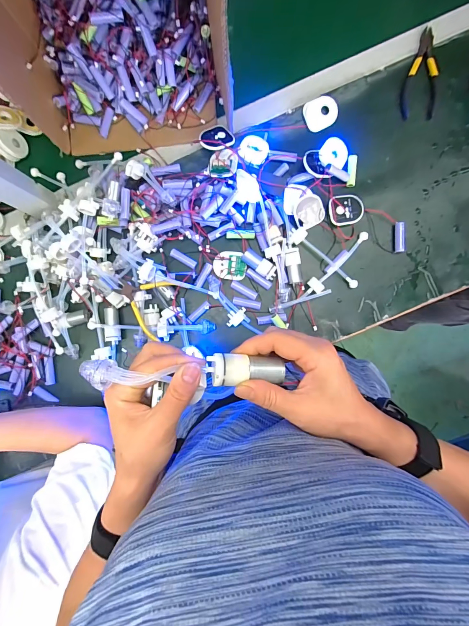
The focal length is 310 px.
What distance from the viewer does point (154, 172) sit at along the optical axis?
21.57 inches

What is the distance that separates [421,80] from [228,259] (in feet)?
1.56

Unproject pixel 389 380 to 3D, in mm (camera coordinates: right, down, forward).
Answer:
(695, 302, 1406)

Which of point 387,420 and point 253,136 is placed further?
point 253,136

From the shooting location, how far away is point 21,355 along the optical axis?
1.878 ft

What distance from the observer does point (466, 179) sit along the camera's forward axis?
1.841 ft

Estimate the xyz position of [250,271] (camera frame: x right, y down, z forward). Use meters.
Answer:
(0.029, -0.074, 0.553)

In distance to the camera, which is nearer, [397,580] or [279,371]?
[397,580]

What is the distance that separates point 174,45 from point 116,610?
695 mm

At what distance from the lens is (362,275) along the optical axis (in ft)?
1.83

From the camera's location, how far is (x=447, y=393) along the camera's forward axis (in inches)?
53.18

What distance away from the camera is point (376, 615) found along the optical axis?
13.1cm

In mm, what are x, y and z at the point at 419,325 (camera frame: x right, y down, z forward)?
(822, 57, 1387)

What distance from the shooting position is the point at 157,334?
21.04 inches

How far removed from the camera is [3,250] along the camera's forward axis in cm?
57.7

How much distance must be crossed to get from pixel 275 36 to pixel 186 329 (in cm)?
75.0

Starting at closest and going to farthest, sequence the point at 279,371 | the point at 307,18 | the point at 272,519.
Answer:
the point at 272,519 → the point at 279,371 → the point at 307,18

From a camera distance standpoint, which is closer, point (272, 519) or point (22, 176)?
point (272, 519)

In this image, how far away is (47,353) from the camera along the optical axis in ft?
1.87

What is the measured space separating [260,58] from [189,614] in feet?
3.30

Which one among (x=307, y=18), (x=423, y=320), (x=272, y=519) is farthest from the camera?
(x=423, y=320)

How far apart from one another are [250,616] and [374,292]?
0.52 meters

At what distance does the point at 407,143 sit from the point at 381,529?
0.63 metres
